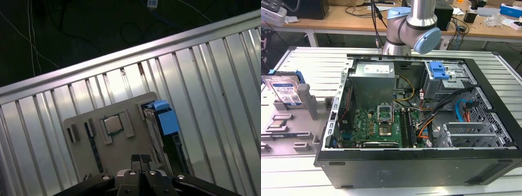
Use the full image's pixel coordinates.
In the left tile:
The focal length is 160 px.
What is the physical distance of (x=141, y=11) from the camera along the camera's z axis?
120.1 cm

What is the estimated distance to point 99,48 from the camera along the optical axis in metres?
1.193

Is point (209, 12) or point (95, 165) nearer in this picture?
point (95, 165)

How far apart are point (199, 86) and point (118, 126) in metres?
0.200

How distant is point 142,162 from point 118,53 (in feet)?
0.873

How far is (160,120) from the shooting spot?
0.634ft

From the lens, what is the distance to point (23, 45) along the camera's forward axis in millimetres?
1187

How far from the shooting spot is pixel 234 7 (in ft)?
4.052

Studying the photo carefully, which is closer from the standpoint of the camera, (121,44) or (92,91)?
(92,91)

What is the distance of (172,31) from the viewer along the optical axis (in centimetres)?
121.3

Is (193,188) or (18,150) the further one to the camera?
(18,150)

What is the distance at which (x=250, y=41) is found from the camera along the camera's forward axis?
0.364 metres

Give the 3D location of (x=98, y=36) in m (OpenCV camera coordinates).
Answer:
(-0.232, -0.464, 1.191)

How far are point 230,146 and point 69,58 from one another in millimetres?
1143

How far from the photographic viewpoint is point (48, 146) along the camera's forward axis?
350 millimetres

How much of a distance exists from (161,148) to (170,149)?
0.017 meters

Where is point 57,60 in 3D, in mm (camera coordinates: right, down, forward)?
(-530, -289, 1188)

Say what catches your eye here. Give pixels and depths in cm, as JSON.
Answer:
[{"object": "processor chip", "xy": [113, 123], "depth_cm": 33.5}]
